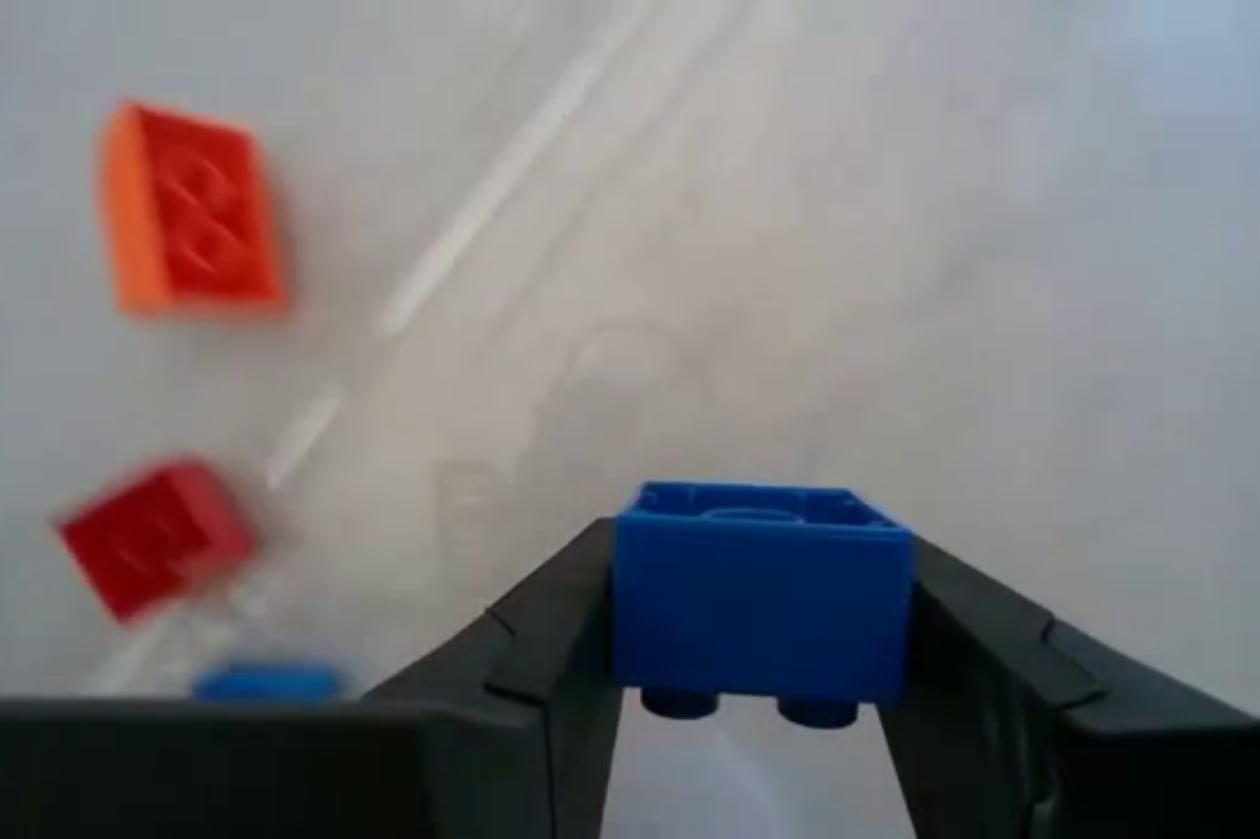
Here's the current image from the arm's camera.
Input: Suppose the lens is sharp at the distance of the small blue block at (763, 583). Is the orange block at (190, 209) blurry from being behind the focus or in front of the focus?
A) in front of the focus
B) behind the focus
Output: B)
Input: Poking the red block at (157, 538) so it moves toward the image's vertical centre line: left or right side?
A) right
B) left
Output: B)
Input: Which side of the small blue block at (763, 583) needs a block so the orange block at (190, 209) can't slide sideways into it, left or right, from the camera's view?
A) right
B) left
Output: B)
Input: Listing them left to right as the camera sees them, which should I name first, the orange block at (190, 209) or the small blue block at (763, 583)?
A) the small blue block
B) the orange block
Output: B)
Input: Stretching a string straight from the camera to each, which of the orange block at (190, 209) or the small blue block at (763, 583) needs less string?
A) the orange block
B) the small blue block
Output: B)
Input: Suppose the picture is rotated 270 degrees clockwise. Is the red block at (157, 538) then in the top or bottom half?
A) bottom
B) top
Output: A)
